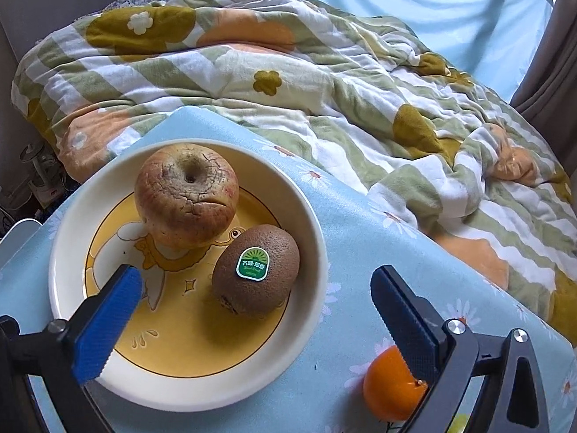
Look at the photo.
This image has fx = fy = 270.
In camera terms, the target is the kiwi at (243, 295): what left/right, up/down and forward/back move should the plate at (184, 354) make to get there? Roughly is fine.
right 4 centimetres, then up 5 centimetres, then back 0 centimetres

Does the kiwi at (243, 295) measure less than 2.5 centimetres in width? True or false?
false

